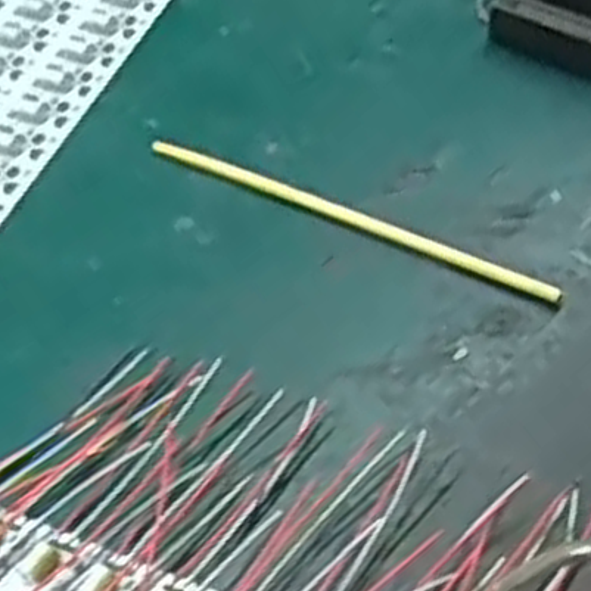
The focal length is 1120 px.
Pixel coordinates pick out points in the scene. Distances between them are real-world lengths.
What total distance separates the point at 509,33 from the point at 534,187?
0.100m

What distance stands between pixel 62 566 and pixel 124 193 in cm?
18.4

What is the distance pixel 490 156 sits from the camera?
0.507m

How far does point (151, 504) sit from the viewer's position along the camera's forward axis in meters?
0.393

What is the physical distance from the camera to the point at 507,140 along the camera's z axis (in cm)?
51.1

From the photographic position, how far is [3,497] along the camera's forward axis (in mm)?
402

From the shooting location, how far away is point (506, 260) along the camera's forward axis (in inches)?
18.13

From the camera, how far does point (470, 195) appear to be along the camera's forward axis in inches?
19.29

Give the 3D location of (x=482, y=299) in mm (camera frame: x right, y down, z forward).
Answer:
(74, 1, 445)

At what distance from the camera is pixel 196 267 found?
475mm

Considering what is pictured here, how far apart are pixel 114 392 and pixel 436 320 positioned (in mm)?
125

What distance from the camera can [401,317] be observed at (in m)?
0.444

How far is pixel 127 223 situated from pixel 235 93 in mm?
92

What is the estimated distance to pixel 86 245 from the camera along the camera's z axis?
49.3 centimetres

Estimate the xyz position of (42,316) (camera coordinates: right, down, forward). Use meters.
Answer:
(-0.099, 0.010, 0.468)

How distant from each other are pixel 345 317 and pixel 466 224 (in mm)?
73

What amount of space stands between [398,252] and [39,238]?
151mm

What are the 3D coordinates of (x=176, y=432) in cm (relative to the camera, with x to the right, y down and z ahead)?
(-4.2, 4.9, 40.8)
